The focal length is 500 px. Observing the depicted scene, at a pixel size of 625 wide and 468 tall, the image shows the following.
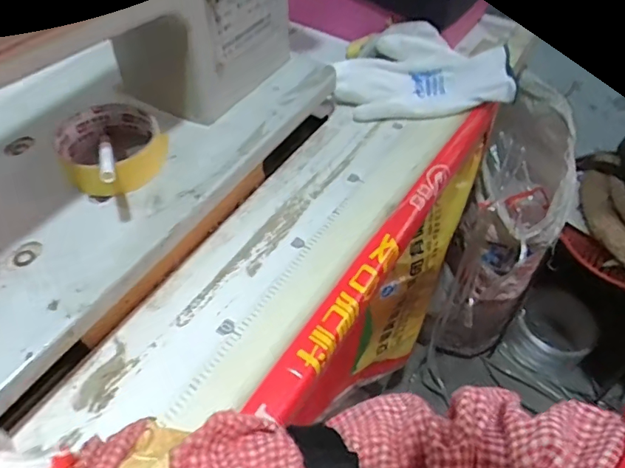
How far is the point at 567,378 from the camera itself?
120.2cm

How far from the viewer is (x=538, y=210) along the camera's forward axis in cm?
78.0

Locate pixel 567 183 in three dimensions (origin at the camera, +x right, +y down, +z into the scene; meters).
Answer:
(0.342, -0.068, 0.676)

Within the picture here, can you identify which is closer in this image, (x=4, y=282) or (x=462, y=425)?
(x=462, y=425)

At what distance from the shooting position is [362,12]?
2.217ft

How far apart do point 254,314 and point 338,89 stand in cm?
30.3

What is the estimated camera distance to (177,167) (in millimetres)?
418

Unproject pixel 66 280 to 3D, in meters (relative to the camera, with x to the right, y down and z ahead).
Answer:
(-0.168, 0.032, 0.344)

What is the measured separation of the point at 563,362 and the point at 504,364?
13.1 cm

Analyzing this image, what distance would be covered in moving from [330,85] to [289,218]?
0.523 feet

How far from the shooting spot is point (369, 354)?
84.0 cm

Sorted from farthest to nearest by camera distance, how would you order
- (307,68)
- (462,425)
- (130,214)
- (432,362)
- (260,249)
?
(432,362)
(307,68)
(260,249)
(130,214)
(462,425)

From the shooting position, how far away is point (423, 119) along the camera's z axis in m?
0.566

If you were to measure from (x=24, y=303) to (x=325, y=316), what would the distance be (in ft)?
0.685

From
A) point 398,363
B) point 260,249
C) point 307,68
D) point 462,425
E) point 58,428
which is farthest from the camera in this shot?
point 398,363

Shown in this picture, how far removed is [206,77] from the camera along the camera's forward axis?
432 millimetres

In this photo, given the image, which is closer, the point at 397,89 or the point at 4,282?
the point at 4,282

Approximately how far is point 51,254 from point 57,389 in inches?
3.71

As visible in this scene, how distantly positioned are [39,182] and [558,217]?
2.051 feet

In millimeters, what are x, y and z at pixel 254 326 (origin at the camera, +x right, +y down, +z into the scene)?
(-44, 71, 384)

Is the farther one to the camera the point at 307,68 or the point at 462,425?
the point at 307,68

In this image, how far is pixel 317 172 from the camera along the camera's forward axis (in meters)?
0.507

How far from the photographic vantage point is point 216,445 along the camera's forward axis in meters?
0.215
